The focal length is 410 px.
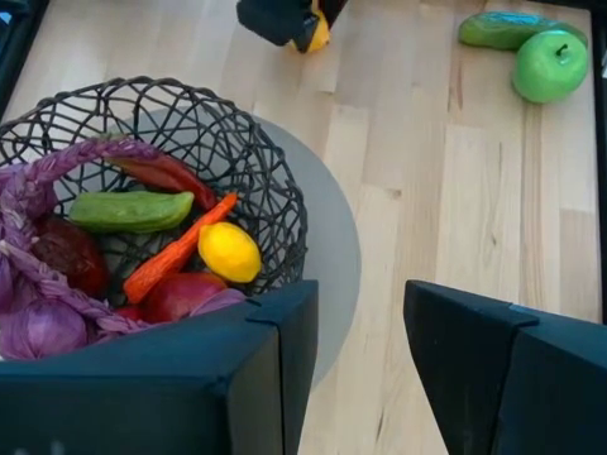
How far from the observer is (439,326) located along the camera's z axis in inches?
3.43

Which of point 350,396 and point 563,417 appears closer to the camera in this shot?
point 563,417

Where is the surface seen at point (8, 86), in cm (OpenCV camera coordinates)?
(-34.8, -16.6, 49.8)

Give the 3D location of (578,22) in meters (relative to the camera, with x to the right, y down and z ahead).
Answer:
(0.375, -0.280, 0.534)

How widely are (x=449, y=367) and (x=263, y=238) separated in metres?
0.370

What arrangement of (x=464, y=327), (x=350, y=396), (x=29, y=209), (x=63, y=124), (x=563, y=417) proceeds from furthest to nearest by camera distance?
(x=63, y=124) > (x=350, y=396) > (x=29, y=209) > (x=464, y=327) > (x=563, y=417)

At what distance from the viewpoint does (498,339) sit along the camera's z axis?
0.213 ft

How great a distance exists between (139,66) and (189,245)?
252 mm

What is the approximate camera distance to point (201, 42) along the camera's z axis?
51.9 cm

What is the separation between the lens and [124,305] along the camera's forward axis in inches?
16.50

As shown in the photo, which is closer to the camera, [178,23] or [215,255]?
[215,255]

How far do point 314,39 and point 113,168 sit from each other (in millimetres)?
269

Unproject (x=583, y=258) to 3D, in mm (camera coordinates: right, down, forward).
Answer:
(315, 35, 440)

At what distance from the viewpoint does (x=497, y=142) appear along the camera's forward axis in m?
0.479

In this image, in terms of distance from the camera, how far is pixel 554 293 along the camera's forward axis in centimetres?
42.9

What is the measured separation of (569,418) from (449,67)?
0.534 meters

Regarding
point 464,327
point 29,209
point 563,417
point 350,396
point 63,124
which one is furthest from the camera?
point 63,124

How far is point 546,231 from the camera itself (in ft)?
1.471

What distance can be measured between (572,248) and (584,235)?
0.075ft

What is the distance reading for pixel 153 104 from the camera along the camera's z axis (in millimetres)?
492

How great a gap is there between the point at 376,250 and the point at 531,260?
0.174 metres

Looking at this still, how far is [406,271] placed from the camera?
1.436ft

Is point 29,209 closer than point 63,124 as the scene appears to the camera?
Yes
